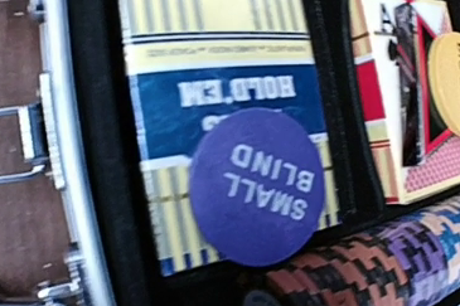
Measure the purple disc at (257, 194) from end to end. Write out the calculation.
True size ≈ 4.6 cm
Endpoints: (257, 108), (257, 266)
Size in the image = 266 − 108 = 158 px
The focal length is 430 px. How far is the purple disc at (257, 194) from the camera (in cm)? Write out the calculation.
Distance from the camera = focal length × true size / size in the image = 430 × 4.6 / 158 = 12.5 cm
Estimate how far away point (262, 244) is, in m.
0.124
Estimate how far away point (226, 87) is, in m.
0.126
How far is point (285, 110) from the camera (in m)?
0.135
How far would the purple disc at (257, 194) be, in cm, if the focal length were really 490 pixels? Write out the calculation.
Distance from the camera = focal length × true size / size in the image = 490 × 4.6 / 158 = 14.3 cm
